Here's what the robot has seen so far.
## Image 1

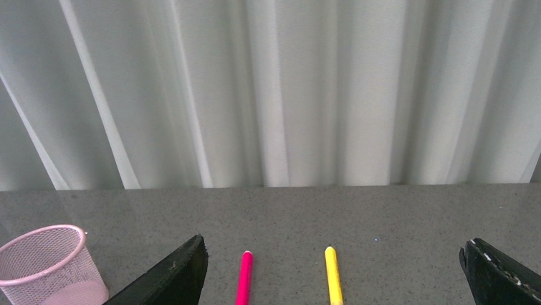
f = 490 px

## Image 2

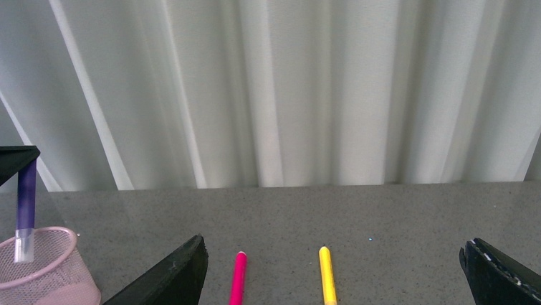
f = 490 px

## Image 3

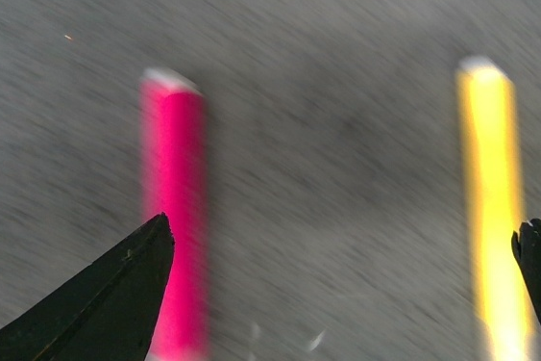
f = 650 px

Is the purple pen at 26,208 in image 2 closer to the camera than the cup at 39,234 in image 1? Yes.
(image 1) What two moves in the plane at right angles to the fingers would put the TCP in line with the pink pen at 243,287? 7.2 cm left; 27.8 cm down.
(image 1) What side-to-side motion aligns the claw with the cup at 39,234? 25.6 cm left.
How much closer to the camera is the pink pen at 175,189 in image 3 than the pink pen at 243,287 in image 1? 24.9 cm.
